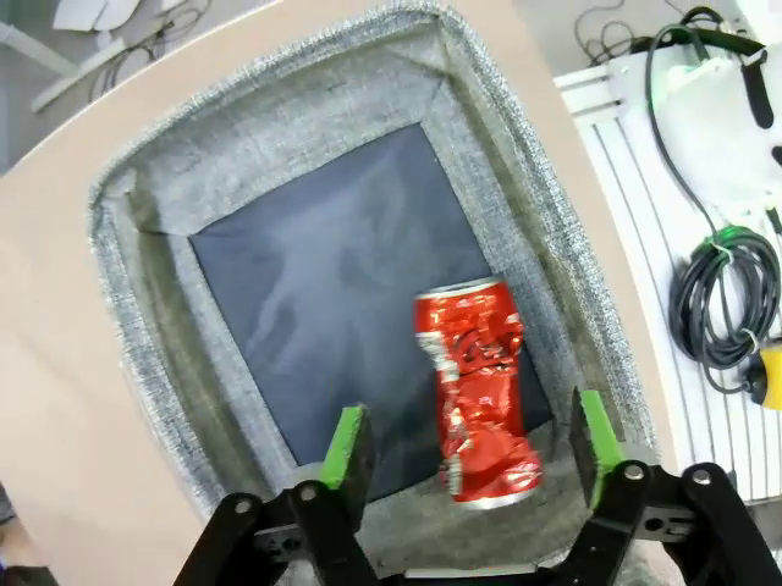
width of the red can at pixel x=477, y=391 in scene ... 4.4 cm.
